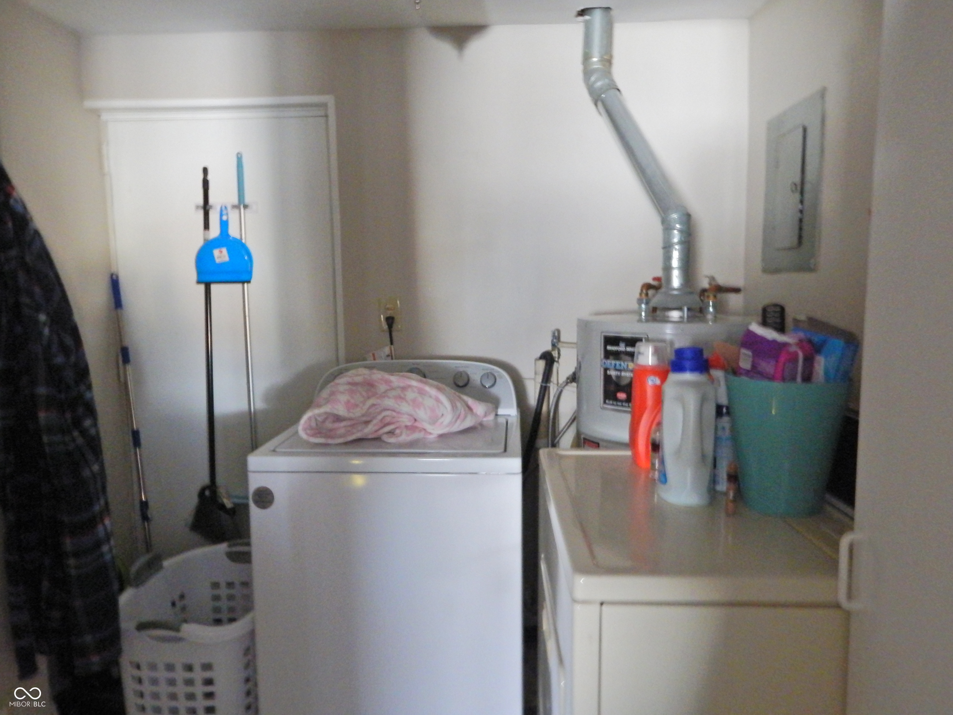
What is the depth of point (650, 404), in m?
1.380
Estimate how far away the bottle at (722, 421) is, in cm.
126.0
